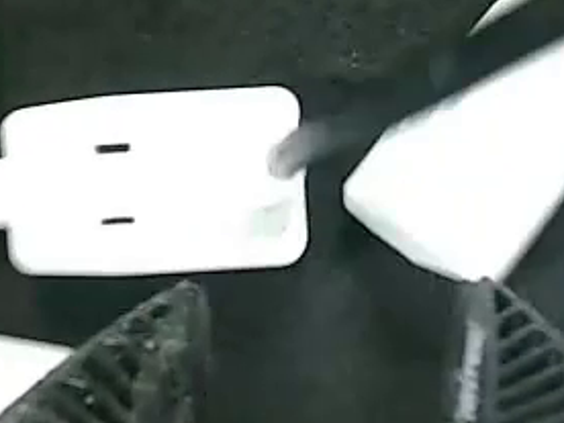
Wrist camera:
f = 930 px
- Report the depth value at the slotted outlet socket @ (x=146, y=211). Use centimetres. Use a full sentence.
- The depth of the slotted outlet socket @ (x=146, y=211) is 15 cm.
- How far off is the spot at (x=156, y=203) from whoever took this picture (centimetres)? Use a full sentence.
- Judging by eye, the spot at (x=156, y=203) is 15 cm from the camera.
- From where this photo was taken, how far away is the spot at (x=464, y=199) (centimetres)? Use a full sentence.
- From where the picture was taken, the spot at (x=464, y=199) is about 14 cm away.
